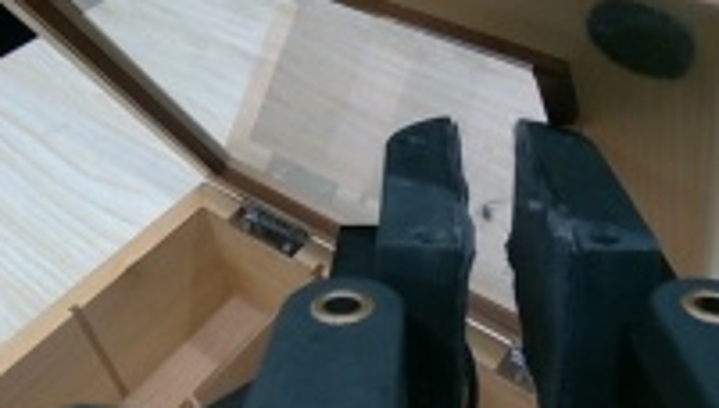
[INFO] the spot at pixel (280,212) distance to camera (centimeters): 34.3
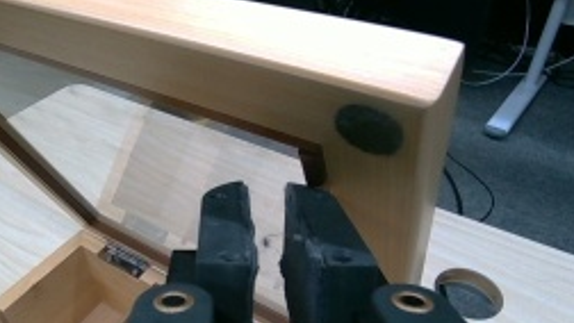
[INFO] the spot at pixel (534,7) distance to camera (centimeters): 210.8
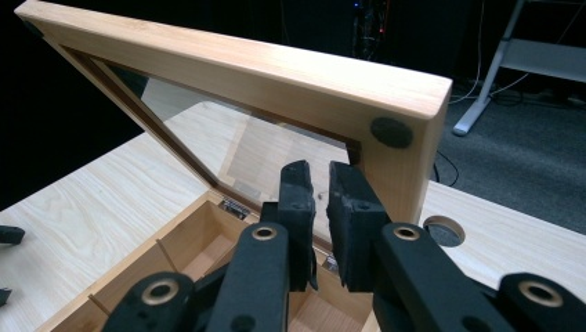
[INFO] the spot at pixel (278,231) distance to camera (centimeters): 7.0
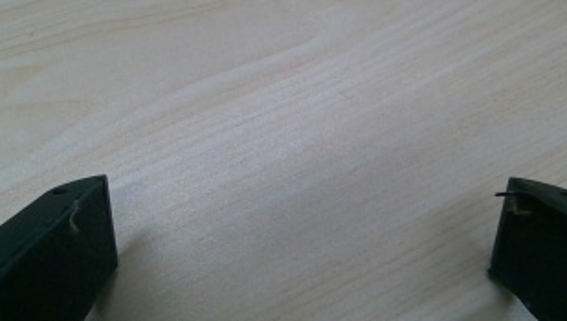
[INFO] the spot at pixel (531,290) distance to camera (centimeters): 7.5
